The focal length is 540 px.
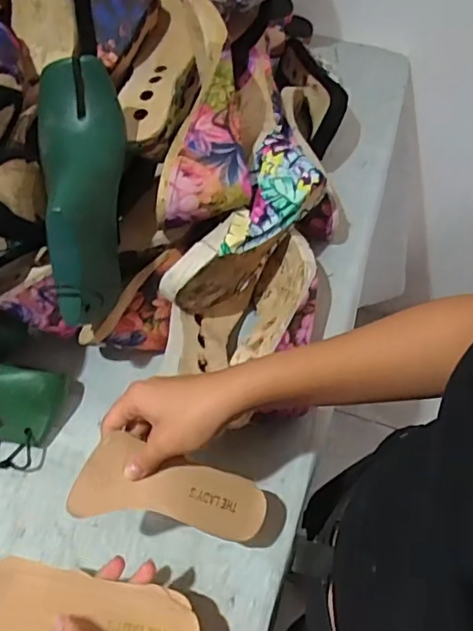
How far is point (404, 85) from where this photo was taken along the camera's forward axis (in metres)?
0.864

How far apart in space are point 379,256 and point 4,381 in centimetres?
78.9

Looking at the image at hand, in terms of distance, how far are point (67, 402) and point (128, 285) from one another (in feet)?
0.463

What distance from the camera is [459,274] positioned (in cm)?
113.8

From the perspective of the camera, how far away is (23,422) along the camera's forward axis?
1.746 ft

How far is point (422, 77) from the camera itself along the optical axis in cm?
92.0

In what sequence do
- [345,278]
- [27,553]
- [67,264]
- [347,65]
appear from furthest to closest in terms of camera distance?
[347,65] > [345,278] > [27,553] > [67,264]

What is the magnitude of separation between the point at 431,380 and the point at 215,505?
19.7cm

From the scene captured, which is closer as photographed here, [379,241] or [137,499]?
[137,499]

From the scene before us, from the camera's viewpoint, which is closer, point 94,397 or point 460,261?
point 94,397

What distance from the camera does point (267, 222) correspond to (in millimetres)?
550

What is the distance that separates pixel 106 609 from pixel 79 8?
56.6cm

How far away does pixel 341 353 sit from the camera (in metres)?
0.393

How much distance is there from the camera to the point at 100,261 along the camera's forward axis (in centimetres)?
52.3

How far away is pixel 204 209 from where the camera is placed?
52.2cm

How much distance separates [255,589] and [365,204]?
0.476 meters

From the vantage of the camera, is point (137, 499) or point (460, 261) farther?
point (460, 261)

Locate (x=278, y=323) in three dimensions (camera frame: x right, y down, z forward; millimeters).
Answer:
(42, 8, 538)

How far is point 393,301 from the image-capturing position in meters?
1.232

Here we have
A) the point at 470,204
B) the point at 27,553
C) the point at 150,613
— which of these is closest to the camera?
the point at 150,613

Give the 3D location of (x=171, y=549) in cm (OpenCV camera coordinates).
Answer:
(-5.9, 21.4, 49.9)

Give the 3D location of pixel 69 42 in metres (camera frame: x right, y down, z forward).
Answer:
(-0.173, -0.283, 0.566)

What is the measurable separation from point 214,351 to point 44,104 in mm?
273
